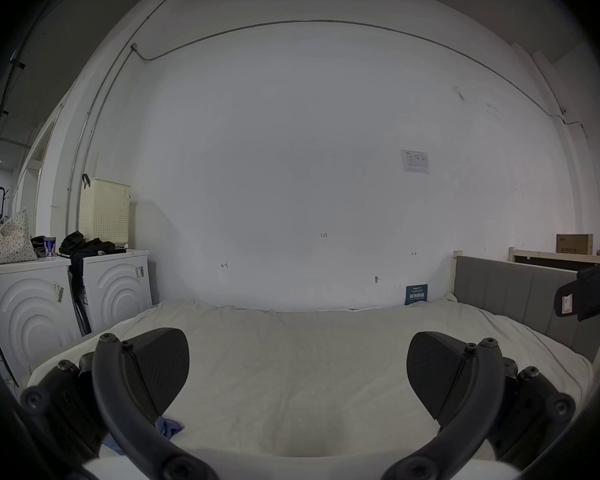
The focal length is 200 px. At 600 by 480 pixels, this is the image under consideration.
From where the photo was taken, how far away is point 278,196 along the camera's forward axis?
1113 millimetres

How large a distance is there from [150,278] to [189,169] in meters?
0.761

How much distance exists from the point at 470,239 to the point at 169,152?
85.45 inches

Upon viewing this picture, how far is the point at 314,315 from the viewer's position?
3.412ft

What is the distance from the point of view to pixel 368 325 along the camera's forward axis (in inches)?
34.41

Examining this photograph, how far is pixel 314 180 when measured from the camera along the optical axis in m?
1.107

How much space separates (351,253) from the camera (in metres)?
1.111

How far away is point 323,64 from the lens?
1.052 metres

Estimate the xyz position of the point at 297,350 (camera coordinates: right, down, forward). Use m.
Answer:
(-0.011, 0.445, 0.707)

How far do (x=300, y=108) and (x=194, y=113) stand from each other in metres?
0.732

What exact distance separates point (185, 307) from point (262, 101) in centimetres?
142.7

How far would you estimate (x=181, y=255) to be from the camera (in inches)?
42.37

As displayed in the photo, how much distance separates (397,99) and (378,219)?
91.5 cm

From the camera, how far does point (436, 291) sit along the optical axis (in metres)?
1.074

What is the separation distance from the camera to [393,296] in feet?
3.583

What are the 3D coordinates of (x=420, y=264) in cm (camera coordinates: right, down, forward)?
(76.0, 15.7, 108.4)

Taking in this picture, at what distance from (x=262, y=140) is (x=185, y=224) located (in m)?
0.711

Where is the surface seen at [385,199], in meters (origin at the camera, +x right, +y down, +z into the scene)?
(0.517, -0.240, 1.088)
